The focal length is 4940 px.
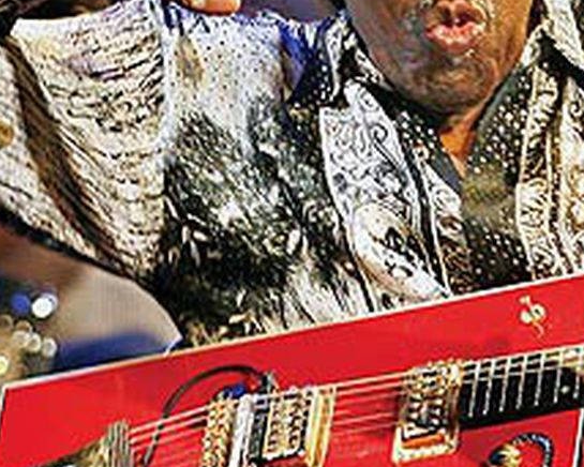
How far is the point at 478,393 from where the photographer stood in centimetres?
581

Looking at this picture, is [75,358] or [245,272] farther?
[75,358]

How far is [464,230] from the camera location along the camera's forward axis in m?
6.42

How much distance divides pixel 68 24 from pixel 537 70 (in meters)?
0.64

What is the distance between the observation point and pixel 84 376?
613 cm

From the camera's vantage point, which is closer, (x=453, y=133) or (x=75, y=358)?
(x=453, y=133)

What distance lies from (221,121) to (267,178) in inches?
4.3

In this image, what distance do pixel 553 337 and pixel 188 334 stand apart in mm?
809

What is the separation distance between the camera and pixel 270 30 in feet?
22.3

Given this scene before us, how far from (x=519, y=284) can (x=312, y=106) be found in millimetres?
577

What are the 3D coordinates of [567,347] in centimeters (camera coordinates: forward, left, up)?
(582, -32, -13)

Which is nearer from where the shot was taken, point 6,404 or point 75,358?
point 6,404

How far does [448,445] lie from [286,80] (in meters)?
1.05

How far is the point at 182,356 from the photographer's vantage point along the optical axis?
6.10 m

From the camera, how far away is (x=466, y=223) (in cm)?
642

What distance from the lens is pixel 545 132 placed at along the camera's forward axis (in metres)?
6.52

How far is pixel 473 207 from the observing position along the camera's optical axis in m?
6.44

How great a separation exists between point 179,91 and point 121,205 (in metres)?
0.18

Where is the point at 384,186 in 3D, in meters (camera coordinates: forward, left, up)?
(6.46, -0.12, 0.06)

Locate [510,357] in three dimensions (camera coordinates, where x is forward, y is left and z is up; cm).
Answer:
(584, -26, -15)

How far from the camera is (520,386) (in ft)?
18.9
